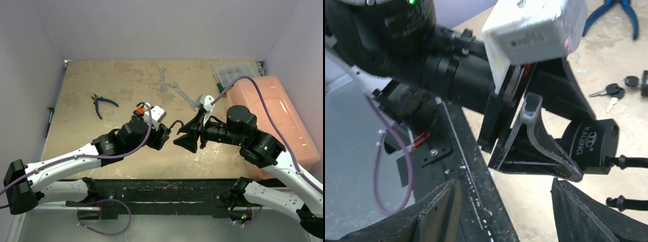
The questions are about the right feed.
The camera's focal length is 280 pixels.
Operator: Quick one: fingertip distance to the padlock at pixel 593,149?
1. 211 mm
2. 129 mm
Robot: 2. 129 mm
